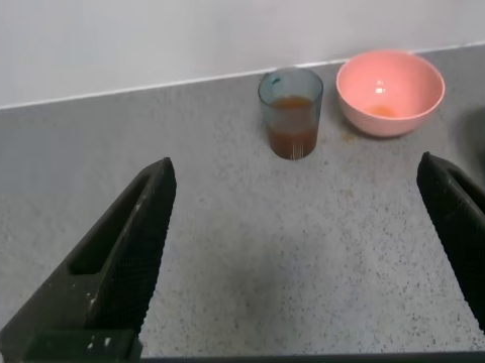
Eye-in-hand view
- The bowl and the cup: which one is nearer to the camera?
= cup
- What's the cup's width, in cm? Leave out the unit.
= 7.6
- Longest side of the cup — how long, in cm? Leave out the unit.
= 12.7
